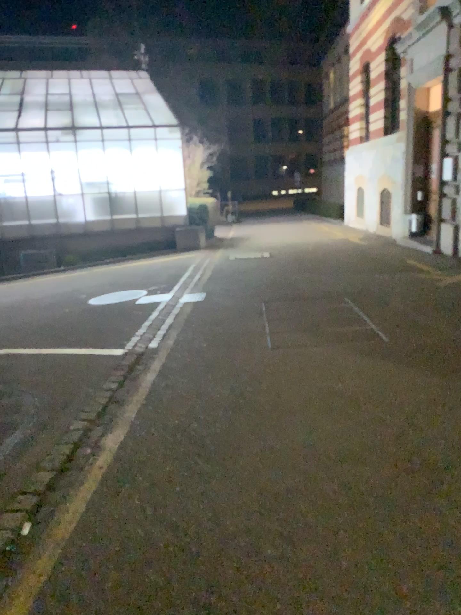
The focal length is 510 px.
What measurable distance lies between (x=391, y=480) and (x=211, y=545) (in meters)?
0.99

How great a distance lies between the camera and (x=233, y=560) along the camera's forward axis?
83.3 inches

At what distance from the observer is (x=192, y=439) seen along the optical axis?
10.6ft

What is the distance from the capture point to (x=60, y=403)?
3.94 meters

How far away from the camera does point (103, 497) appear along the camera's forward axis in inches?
105

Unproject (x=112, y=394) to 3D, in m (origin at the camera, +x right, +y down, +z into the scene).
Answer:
(-0.95, 0.76, 4.12)

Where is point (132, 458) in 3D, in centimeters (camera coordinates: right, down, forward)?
(-59, 95, 304)

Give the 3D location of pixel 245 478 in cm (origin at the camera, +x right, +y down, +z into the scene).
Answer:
(8, 95, 272)

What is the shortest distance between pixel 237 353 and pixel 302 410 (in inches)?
58.0

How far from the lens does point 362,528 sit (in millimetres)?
2238

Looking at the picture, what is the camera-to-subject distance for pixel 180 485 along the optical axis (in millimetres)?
2705

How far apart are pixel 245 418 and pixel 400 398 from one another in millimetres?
1108

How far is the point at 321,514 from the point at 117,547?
941mm

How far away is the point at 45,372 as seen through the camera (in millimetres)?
4633

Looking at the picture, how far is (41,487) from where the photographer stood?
279 cm

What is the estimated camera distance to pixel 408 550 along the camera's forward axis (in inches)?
82.1

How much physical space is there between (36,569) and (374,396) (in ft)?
7.98
